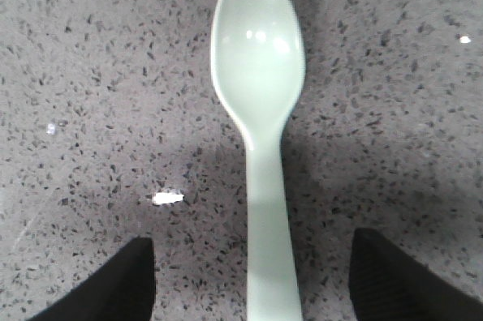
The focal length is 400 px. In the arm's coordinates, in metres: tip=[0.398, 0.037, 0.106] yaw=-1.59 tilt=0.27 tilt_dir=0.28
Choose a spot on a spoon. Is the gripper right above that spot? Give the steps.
Spoon: at (256, 42)
Where the gripper would land: (255, 234)
Offset right in the image: about 0.000 m
Offset up in the image: about 0.067 m
Image right, in the arm's axes = (cos(yaw), sin(yaw)) = (cos(-1.59), sin(-1.59)) = (-0.019, -1.000)
Image up, in the arm's axes = (-sin(yaw), cos(yaw)) = (1.000, -0.019)
Move = offset right * image right + offset up * image up = 0.000 * (-0.019, -1.000) + 0.067 * (1.000, -0.019) = (0.067, -0.001) m
New position = tip + move = (0.398, 0.037) + (0.067, -0.001) = (0.465, 0.036) m
Distance to move = sqrt(0.067^2 + (-0.001)^2) = 0.067 m
Lined up (within 0.02 m)? 0.067 >= 0.02, so no
